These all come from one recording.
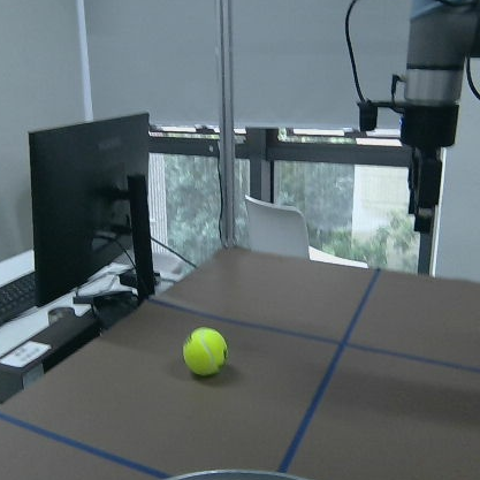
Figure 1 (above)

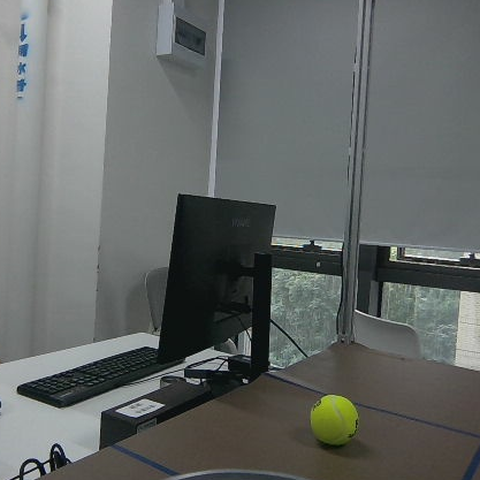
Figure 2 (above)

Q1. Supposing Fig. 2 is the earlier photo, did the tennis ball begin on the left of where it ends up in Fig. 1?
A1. no

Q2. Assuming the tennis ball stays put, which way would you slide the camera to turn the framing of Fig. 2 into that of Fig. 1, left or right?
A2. right

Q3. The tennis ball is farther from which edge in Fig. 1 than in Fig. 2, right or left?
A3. right

